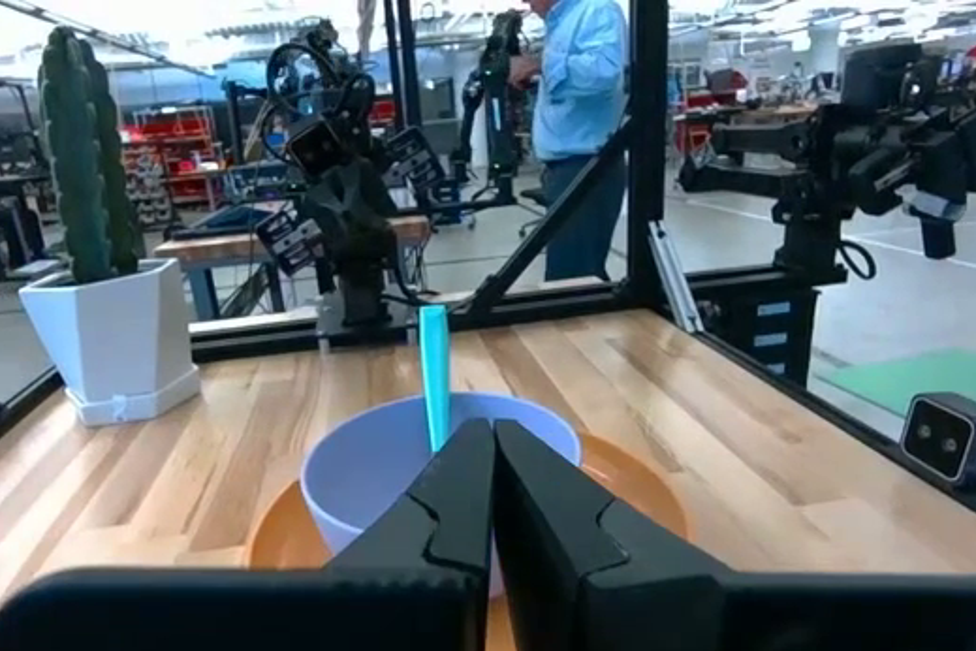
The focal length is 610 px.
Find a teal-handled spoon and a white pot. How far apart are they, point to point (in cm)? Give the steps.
Teal-handled spoon: pixel (433, 313), depth ≈ 41.7 cm
White pot: pixel (111, 322), depth ≈ 58.8 cm
Difference across the image ≈ 31.6 cm
Depth difference = 58.8 - 41.7 = 17.1 cm
Straight-line distance = sqrt(difference across the image^2 + depth difference^2) = sqrt(31.6^2 + 17.1^2) = 35.9 cm
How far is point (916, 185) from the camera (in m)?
0.664
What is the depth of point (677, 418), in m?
0.518
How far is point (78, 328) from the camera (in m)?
0.576
